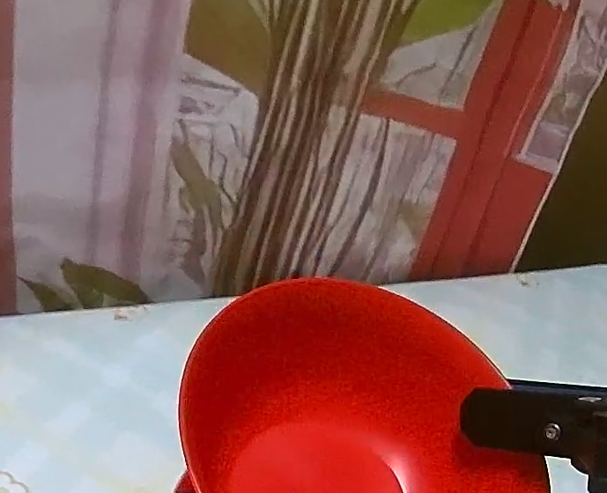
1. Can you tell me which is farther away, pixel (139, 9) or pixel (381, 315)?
pixel (139, 9)
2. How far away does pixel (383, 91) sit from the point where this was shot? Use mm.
400
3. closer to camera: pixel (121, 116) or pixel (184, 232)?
pixel (121, 116)
